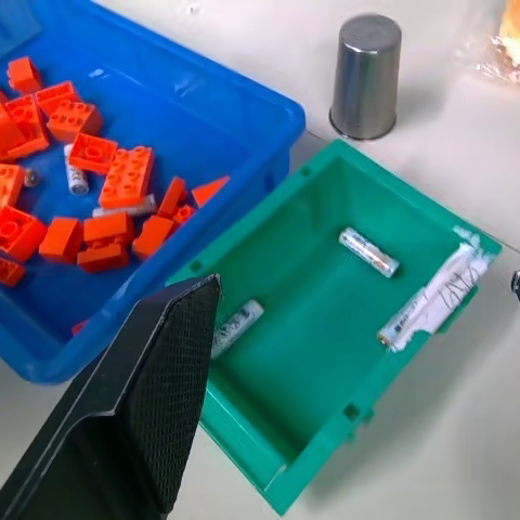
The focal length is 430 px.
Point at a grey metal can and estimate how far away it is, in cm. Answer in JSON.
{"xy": [365, 76], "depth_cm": 31.6}
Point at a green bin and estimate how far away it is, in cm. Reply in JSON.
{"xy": [285, 477], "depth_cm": 19.2}
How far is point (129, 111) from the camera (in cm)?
36.9
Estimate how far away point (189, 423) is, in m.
0.08
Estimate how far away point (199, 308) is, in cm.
8.8
